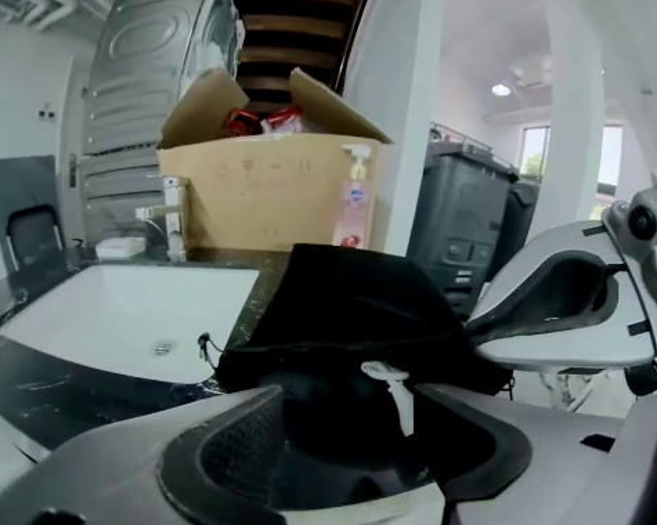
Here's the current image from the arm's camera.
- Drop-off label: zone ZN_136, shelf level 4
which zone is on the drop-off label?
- The zone is ZN_136.
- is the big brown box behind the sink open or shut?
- Open
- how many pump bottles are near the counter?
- There is one pump bottle.
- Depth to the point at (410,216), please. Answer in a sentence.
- In this image, the depth of the point at (410,216) is roughly 74.8cm.
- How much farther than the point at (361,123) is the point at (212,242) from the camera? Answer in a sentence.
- The depth offset of the point at (212,242) relative to the point at (361,123) is 7.8cm.
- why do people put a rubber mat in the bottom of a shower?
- It gives grip so they don't slip on the wet floor.
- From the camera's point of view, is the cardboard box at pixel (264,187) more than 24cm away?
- Yes.
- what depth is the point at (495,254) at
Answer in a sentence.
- The point at (495,254) is at a depth of 102.7cm.
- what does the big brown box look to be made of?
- It looks to be made of cardboard.
